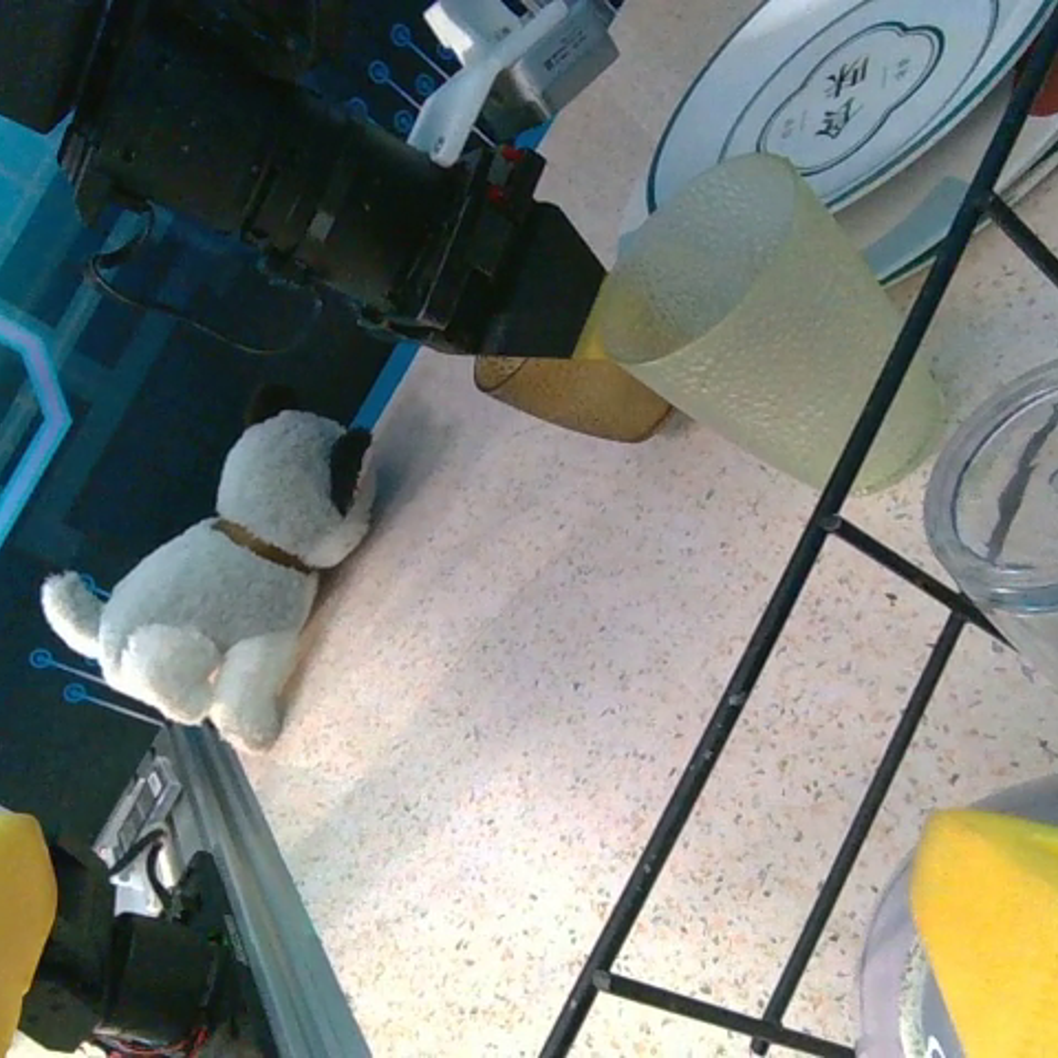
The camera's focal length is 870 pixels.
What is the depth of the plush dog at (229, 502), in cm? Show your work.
Real size ≈ 23.7 cm
Opposite edges: (143, 700), (278, 391)
Apparent size = √((278 − 143)² + (700 − 391)²) = 337 px
Distance = focal length × real size ÷ apparent size = 870 × 23.7 ÷ 337 = 61.2 cm
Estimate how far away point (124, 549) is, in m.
0.74
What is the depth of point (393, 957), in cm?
40.9
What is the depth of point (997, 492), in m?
0.18
